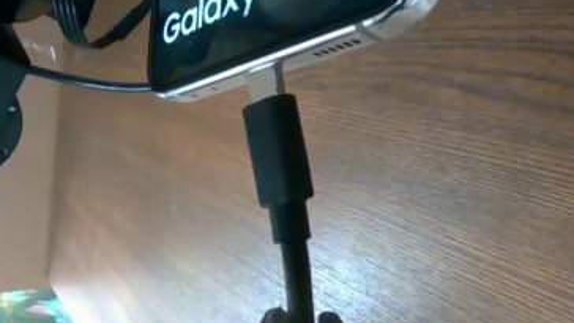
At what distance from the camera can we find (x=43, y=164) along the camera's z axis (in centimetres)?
86.9

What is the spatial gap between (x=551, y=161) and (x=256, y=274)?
228 mm

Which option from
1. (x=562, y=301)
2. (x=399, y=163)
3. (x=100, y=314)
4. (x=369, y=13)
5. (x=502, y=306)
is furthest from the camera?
(x=100, y=314)

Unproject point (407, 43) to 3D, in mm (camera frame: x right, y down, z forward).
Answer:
(63, -62, 262)

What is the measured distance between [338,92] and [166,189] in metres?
0.253

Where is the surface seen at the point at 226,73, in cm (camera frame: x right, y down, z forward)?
(-1.2, -1.7, 9.9)

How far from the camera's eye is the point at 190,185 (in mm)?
459

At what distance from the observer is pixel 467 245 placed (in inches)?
9.07

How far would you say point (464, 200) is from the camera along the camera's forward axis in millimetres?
232

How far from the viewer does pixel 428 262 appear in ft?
0.813

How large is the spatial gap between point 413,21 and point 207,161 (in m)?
0.369

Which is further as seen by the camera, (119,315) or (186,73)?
(119,315)

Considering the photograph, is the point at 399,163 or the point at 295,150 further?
the point at 399,163

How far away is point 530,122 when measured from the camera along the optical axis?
0.678ft

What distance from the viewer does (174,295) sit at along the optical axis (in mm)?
480

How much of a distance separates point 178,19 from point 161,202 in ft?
1.368

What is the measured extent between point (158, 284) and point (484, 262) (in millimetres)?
366

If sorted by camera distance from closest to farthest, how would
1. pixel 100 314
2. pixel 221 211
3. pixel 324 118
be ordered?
1. pixel 324 118
2. pixel 221 211
3. pixel 100 314

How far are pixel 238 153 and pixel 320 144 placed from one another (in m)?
0.098

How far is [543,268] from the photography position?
20.2 cm

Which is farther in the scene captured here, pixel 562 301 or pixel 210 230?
pixel 210 230

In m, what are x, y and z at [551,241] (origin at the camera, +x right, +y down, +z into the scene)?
(0.106, 0.032, 0.199)

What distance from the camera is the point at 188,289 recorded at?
456 mm
